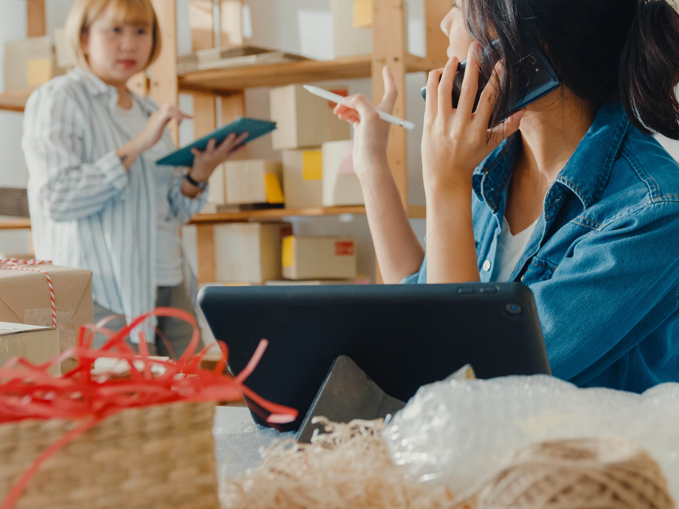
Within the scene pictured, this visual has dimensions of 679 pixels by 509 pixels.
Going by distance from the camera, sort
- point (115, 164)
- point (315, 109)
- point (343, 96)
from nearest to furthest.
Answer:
1. point (343, 96)
2. point (115, 164)
3. point (315, 109)

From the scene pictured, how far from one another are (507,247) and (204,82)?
6.86 ft

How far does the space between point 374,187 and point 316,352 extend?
636 millimetres

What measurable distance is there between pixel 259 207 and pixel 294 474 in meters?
2.53

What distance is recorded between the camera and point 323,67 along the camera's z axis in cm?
277

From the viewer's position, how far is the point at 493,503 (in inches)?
16.4

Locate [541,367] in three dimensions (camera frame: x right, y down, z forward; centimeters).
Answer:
(17, 10, 69)

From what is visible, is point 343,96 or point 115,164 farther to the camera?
point 115,164

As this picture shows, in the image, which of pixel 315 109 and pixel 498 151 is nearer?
pixel 498 151

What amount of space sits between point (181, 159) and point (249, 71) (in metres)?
0.53

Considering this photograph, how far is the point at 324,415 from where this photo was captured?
0.71 metres

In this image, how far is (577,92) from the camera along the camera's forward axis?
113 cm

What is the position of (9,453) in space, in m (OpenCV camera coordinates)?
(-0.16, 0.10, 0.42)

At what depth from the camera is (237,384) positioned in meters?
0.49

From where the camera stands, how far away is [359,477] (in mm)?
504

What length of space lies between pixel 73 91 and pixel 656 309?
1.90 metres

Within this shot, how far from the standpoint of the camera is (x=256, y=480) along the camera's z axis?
1.78ft

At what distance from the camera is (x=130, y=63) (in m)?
2.55

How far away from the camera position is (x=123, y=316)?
48.6 inches

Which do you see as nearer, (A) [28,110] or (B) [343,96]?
(B) [343,96]

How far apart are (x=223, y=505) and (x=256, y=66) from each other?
2.45 metres

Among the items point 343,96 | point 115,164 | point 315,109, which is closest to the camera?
point 343,96

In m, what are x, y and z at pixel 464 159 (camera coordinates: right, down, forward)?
(0.17, -0.13, 1.09)
